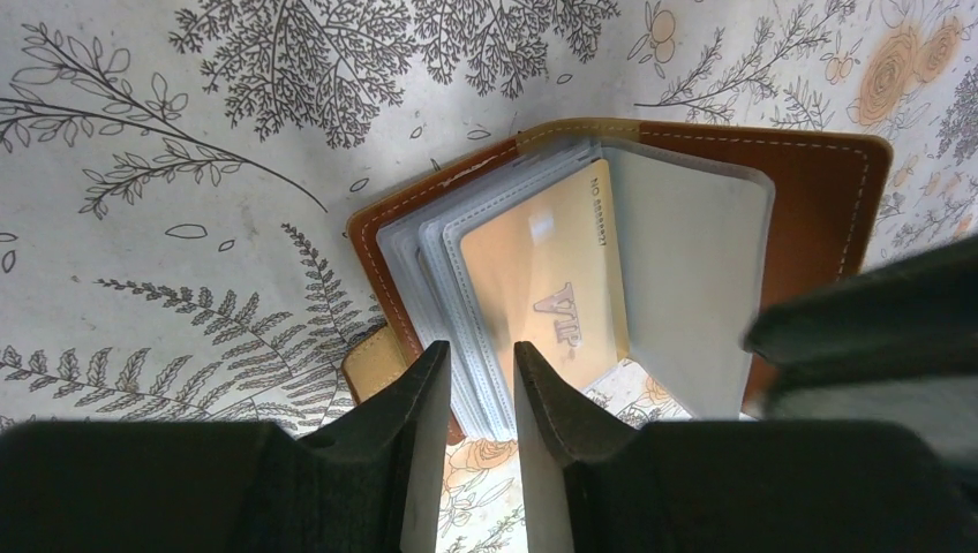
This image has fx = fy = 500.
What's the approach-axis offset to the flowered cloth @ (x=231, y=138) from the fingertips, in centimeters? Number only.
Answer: 1.9
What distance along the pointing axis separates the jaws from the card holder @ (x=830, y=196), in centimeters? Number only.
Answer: 0.6
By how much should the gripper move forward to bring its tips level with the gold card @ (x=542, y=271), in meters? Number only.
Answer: 0.020
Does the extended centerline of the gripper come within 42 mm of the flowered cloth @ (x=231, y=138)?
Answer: No
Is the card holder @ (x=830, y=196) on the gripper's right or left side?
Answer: right
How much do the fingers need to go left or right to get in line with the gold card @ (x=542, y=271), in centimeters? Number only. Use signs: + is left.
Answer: -1.8
